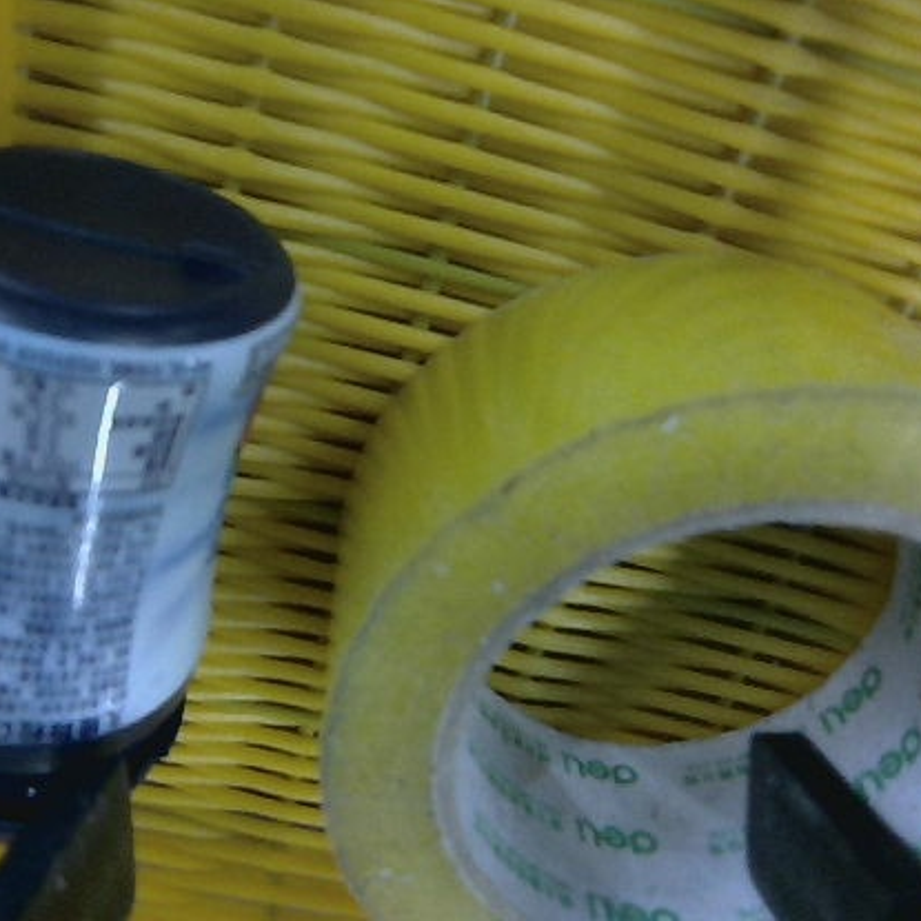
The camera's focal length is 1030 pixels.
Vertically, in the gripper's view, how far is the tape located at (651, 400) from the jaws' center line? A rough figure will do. Up: 62 mm
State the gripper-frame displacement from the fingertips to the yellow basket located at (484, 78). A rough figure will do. Right: 7 mm, then up: 104 mm, then back: 5 mm
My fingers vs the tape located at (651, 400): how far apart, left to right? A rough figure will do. Right: 21 mm
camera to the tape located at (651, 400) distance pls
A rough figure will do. Roughly 115 mm
